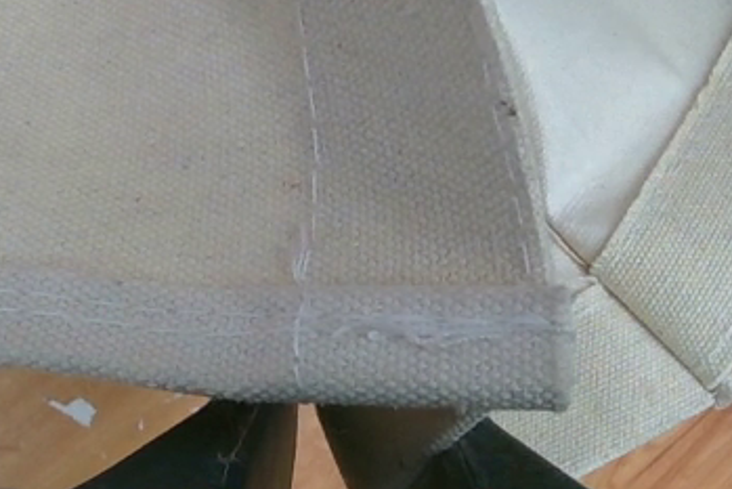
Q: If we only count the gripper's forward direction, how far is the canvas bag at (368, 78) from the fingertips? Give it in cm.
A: 0.8 cm
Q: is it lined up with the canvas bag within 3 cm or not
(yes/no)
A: no
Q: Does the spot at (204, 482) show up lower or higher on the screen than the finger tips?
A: lower
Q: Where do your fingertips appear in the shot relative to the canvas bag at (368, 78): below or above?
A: below
